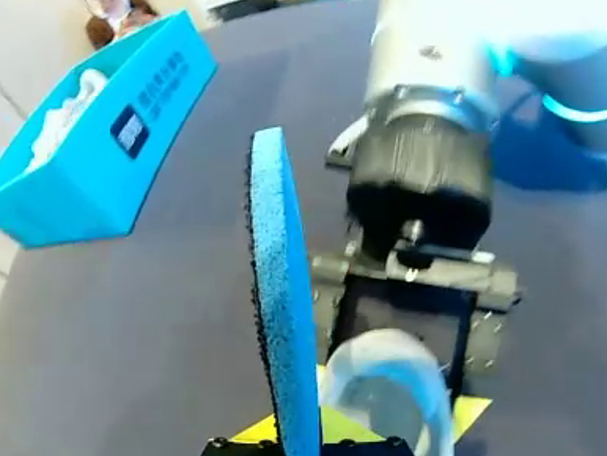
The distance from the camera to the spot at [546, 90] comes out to 0.193m.
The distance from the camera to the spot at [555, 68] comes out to 0.164m.
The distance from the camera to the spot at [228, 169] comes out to 0.372m.
